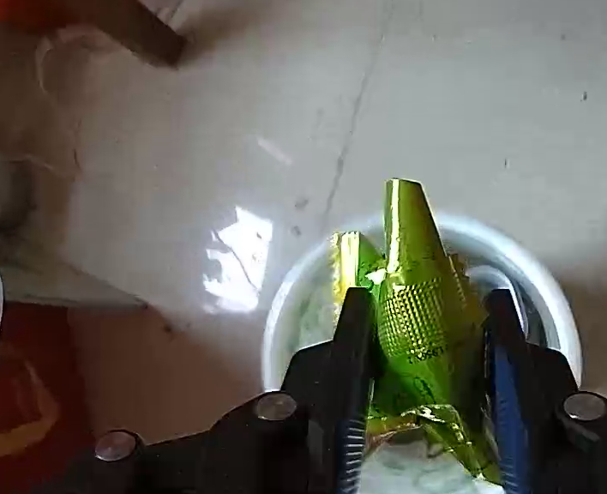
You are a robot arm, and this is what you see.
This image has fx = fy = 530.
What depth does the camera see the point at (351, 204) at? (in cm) It's 50.3 centimetres away.
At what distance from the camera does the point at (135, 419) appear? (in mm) About 573 millimetres from the camera.
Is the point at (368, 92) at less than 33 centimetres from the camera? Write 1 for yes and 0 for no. 0
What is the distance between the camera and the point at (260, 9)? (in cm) Its depth is about 58.4 centimetres.
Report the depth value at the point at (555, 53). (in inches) 17.3 inches from the camera.
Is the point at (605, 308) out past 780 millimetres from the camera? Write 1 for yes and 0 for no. 0
